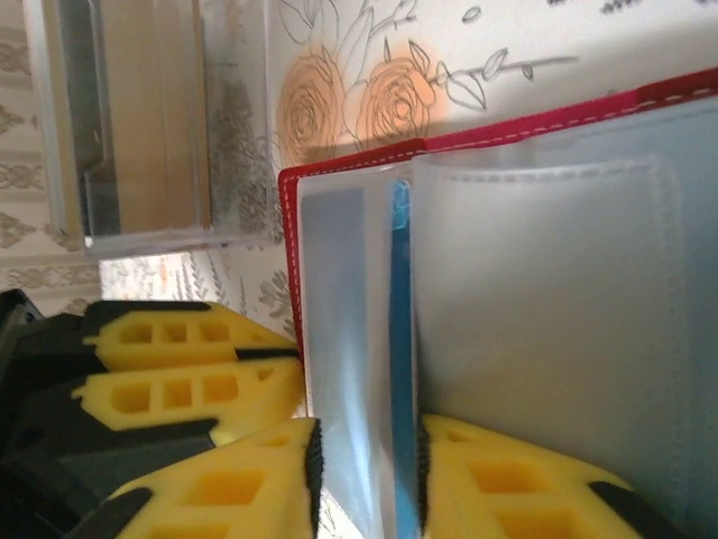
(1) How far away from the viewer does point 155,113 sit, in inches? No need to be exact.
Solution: Approximately 6 in.
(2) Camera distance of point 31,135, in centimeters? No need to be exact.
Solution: Maybe 55 cm.
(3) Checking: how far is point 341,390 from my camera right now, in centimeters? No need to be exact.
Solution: Approximately 12 cm.
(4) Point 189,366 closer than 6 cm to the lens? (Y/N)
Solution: N.
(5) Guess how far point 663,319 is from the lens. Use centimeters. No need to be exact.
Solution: Point 663,319 sits about 6 cm away.
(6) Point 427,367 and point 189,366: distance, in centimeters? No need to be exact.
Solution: Just about 8 cm.
